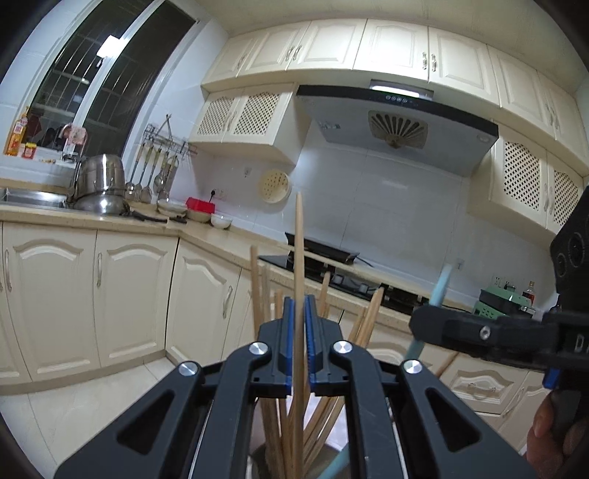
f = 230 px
Taking the spot at [298, 397] as the reference, how far behind it is the spot at [266, 256] in depth? (in centimeters) Just the number.
88.8
Taking the spot at [451, 209] as the reference, how far behind it is the spot at [270, 244] in depth? (in centimeters) Just the number.
36.6
How far away from the viewer does the spot at [397, 129] sit? (in centimeters) Just the number.
90.9
How far back from the lens is the spot at [364, 111]? (in centimeters) Just the number.
85.4
